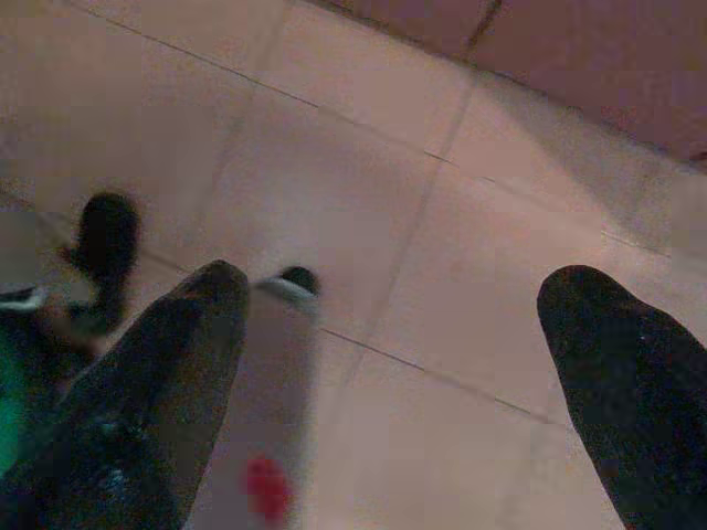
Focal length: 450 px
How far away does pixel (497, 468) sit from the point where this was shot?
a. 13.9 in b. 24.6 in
b
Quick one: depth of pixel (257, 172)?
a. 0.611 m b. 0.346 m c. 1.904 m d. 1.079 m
a
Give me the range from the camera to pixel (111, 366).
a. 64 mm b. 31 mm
a
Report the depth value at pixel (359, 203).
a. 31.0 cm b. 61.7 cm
b
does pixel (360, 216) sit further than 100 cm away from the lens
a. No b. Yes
a
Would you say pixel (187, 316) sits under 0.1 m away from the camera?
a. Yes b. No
a
